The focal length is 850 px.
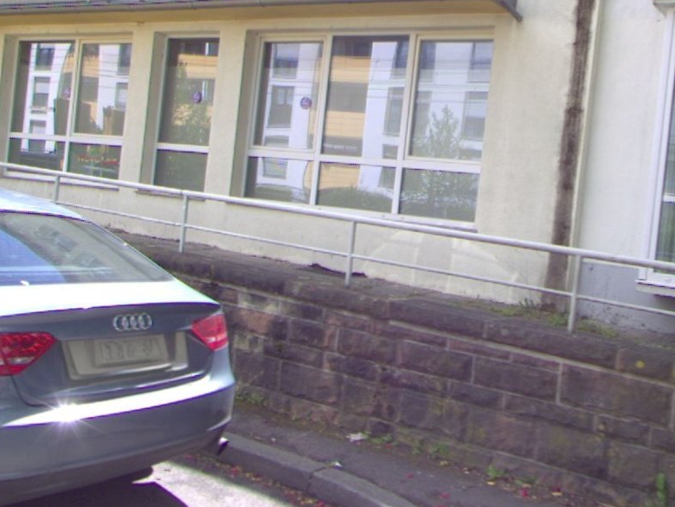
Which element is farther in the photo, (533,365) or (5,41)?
(5,41)

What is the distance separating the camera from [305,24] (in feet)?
32.4

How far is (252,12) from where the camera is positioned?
9.84 metres

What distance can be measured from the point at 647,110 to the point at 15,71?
9637 millimetres

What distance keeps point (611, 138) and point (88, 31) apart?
7534mm

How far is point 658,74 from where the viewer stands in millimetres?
7611

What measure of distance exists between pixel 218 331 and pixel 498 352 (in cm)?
155

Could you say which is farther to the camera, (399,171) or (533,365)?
(399,171)

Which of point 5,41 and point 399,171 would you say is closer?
point 399,171

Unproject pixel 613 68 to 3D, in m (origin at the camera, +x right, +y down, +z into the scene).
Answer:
(2.63, -1.69, 7.86)

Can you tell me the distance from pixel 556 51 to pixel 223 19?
4.30m

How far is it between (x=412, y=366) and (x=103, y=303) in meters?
1.98

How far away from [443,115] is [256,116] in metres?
2.59

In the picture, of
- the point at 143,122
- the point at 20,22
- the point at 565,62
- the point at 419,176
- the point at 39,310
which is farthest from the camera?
the point at 20,22

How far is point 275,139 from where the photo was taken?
10384 millimetres

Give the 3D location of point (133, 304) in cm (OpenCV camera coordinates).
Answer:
(-85, 20, 369)

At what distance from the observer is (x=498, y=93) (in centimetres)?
842

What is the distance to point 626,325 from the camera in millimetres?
7733

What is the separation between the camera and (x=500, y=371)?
4.61 m

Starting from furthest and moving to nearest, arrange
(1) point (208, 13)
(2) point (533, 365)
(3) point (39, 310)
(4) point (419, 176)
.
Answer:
(1) point (208, 13) → (4) point (419, 176) → (2) point (533, 365) → (3) point (39, 310)

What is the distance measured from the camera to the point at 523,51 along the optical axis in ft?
27.1

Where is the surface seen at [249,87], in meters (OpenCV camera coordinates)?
(-1.05, -1.95, 10.53)

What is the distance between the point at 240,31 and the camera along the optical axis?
10.4 m
